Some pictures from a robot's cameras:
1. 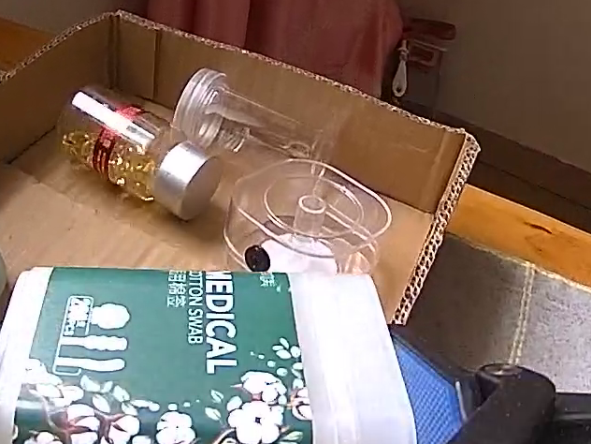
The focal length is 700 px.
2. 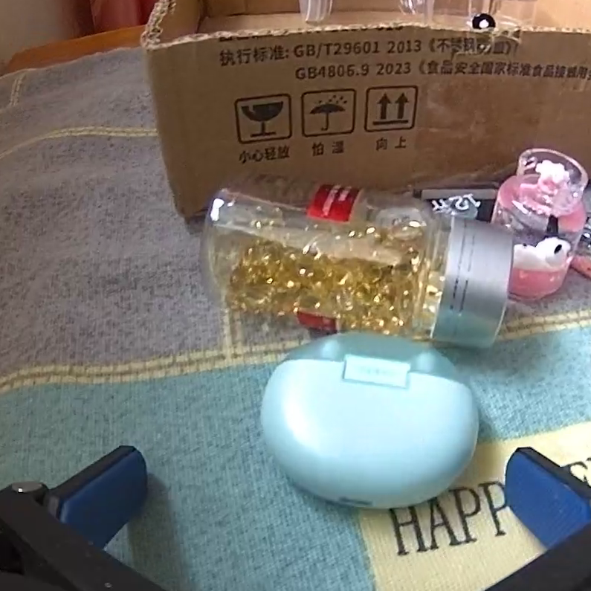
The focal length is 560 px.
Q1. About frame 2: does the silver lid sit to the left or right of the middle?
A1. right

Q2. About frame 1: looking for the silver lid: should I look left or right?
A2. left

